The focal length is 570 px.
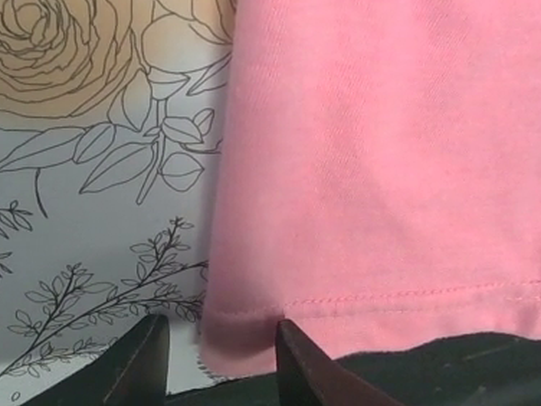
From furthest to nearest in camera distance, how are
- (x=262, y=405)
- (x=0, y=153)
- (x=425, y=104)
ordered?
(x=262, y=405) → (x=425, y=104) → (x=0, y=153)

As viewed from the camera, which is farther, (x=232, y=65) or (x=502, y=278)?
(x=502, y=278)

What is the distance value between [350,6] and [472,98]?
1.54 inches

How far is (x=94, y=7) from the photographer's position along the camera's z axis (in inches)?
3.81

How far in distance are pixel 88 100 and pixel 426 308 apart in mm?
110

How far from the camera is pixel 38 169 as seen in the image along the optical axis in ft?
0.361

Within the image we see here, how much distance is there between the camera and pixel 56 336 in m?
0.138

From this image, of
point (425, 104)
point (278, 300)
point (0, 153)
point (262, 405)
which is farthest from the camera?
point (262, 405)

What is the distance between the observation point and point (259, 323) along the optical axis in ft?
0.490

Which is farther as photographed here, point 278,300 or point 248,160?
point 278,300

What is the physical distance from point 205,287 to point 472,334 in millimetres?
103

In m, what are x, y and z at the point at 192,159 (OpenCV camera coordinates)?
(-0.017, -0.009, 0.120)

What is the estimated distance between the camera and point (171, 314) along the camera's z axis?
145 mm

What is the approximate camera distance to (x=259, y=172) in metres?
0.121

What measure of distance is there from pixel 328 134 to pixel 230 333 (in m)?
0.060

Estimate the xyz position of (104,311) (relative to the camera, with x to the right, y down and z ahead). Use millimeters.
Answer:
(-42, 27, 138)

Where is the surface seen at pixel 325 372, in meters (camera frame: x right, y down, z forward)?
(0.010, 0.031, 0.102)

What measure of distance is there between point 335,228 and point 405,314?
0.042 meters

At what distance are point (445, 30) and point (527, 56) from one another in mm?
22

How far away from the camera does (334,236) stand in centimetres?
13.9

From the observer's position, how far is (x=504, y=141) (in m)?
0.139

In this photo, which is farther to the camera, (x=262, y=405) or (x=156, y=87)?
(x=262, y=405)

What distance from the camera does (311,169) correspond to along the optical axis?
0.125 metres
